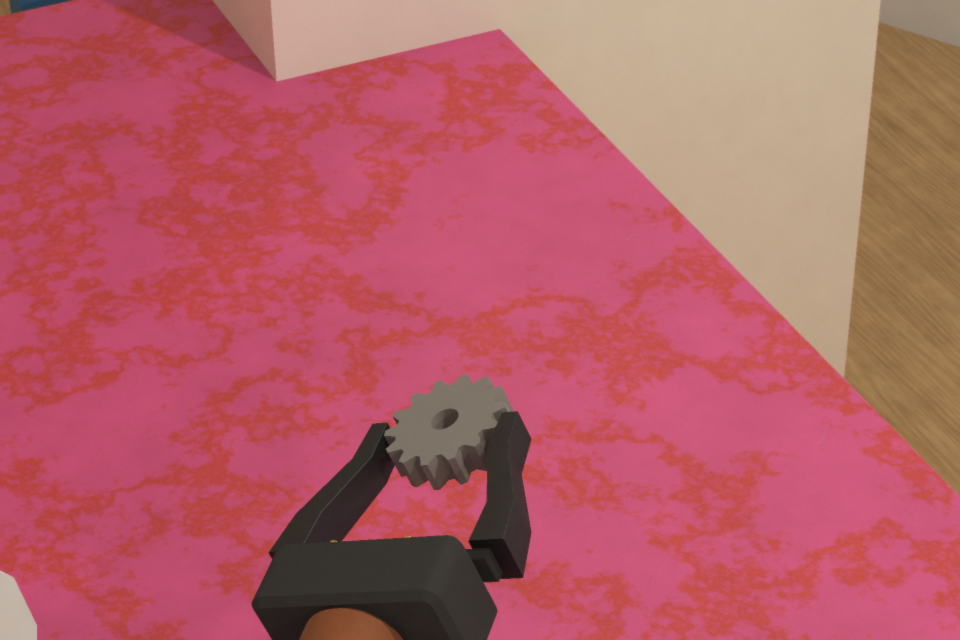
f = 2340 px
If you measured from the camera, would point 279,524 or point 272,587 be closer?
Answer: point 272,587
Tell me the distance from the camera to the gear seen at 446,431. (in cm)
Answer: 98.4 centimetres
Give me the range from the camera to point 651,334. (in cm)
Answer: 129.3 centimetres
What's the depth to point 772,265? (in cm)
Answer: 180.8 centimetres
